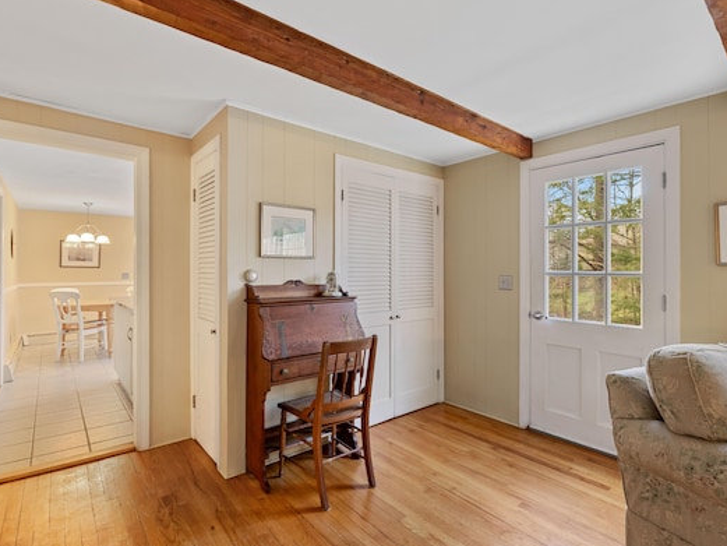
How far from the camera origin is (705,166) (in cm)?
231

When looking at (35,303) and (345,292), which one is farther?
(35,303)

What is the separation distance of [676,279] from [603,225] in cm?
54

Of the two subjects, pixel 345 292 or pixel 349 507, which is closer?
pixel 349 507

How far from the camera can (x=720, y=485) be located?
108 centimetres

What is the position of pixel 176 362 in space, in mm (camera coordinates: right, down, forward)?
(-1358, 648, 2864)

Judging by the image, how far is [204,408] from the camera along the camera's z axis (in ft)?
8.87

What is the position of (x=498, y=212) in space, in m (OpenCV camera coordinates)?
(1.12, -0.50, 3.30)

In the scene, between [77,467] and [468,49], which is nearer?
[468,49]

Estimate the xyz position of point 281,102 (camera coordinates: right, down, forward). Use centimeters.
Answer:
(-50, -103, 240)

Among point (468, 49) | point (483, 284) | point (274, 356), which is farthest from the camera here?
point (483, 284)

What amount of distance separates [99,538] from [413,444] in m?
1.88

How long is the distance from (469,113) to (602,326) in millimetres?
1687

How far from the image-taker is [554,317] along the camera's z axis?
298 centimetres

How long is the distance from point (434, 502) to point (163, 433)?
1.92 meters

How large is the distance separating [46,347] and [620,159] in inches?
302

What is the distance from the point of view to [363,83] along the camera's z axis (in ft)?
6.45

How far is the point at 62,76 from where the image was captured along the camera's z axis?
2.06 meters

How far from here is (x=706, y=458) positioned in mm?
1114

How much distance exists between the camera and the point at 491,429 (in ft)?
10.3

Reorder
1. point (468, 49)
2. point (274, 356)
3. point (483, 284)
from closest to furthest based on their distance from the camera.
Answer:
point (468, 49) < point (274, 356) < point (483, 284)

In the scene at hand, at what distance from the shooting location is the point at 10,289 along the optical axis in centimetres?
535

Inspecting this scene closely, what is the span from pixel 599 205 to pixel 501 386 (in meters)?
1.57
